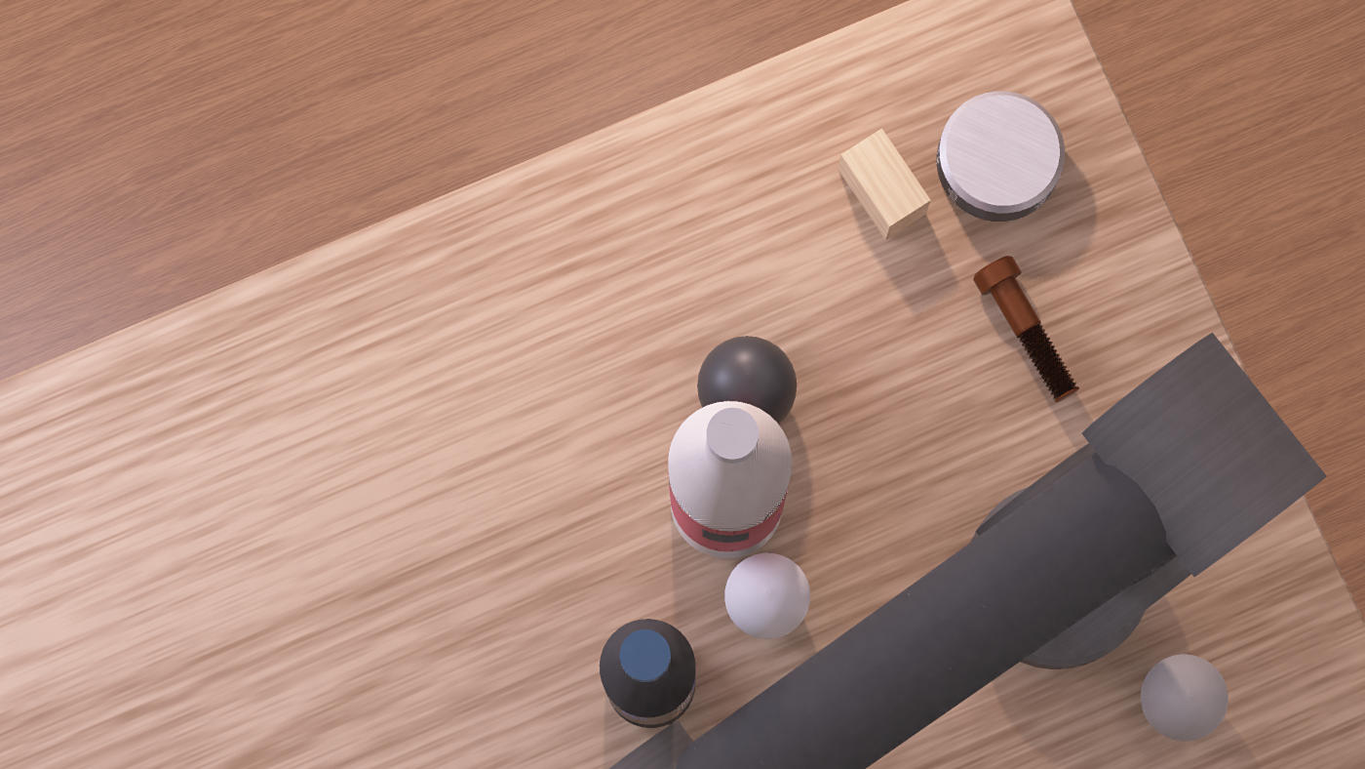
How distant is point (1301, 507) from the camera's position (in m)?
1.992

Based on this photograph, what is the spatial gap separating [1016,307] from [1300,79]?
876 mm

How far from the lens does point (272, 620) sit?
198.1 cm

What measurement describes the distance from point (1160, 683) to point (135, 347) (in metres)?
0.724

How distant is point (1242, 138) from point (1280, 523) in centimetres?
83.3

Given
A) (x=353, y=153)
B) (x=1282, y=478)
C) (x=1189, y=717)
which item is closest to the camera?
(x=1282, y=478)

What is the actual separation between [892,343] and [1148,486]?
417 millimetres

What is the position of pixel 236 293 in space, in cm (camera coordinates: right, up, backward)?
(-30.5, 6.2, -202.0)

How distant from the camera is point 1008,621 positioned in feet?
5.464

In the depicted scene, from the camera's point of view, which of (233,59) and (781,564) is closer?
(781,564)

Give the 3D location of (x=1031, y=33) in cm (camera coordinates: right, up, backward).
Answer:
(24.2, 24.3, -204.9)

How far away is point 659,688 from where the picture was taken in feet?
5.907

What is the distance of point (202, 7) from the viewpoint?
2.774 metres

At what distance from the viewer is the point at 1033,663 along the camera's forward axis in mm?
1951

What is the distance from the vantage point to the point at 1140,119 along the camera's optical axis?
275.2cm

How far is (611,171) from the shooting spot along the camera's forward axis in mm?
2033

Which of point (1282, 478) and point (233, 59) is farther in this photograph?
point (233, 59)

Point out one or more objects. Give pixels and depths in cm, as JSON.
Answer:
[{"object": "block", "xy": [883, 183], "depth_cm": 198.9}]
